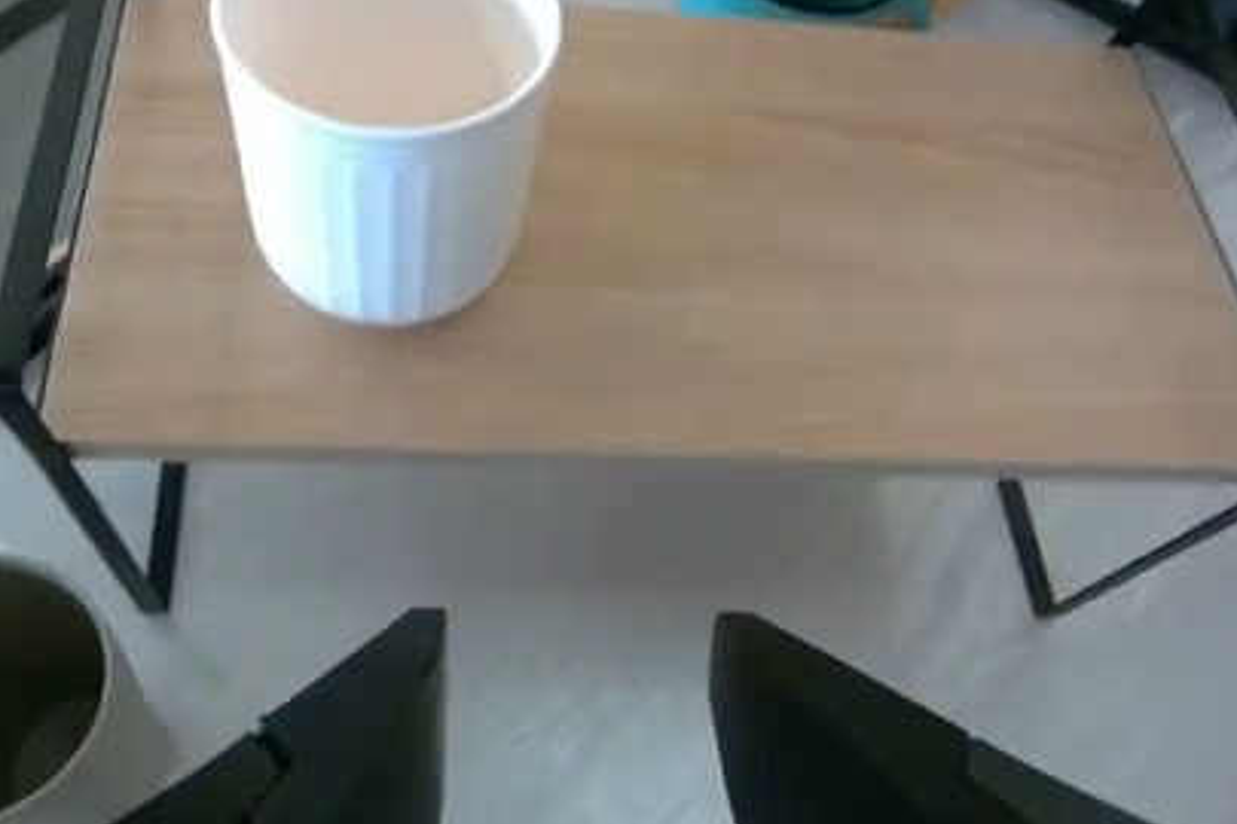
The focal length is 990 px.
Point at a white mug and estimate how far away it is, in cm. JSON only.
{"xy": [386, 16], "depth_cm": 27.9}
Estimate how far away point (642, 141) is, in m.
0.356
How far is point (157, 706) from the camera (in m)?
0.398
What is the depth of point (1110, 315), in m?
0.342
